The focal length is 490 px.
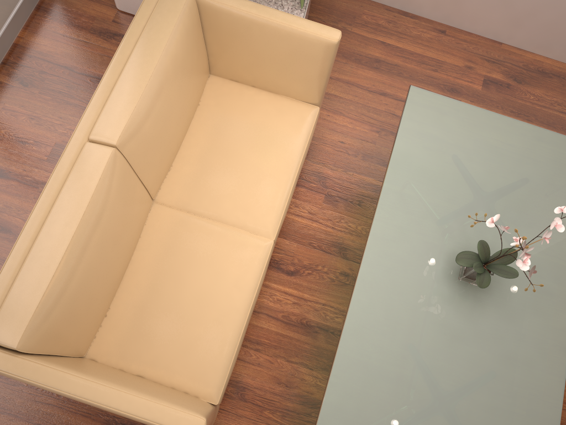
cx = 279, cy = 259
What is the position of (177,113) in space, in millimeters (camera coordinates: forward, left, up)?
(2165, 454, 648)

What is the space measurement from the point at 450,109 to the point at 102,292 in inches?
70.6

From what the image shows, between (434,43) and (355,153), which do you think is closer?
(355,153)

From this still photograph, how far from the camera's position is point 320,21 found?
3.14 meters

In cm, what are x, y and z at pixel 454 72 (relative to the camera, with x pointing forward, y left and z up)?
(311, -111, 119)

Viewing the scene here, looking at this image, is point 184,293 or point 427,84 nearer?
point 184,293

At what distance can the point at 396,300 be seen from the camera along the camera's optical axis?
2.03 meters

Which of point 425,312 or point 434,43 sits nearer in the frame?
point 425,312

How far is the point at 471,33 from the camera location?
3.21 metres

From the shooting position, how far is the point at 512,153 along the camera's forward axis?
7.54 feet

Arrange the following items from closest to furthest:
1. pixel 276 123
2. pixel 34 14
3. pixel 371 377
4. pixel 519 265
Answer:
pixel 519 265, pixel 371 377, pixel 276 123, pixel 34 14

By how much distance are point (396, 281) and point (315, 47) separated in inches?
42.9

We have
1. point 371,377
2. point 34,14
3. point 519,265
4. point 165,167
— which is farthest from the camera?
point 34,14

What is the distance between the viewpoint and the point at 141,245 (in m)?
2.18

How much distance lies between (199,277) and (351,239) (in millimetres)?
960

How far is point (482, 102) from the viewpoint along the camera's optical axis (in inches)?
120

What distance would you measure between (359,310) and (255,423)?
0.83 meters

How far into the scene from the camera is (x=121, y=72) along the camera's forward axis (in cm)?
198

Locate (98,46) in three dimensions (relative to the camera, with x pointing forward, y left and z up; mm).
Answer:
(2938, 1088, 1282)

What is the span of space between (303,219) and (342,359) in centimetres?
100

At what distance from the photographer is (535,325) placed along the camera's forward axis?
205 centimetres

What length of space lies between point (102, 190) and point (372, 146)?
1.68 m

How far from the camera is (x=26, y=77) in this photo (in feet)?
9.29
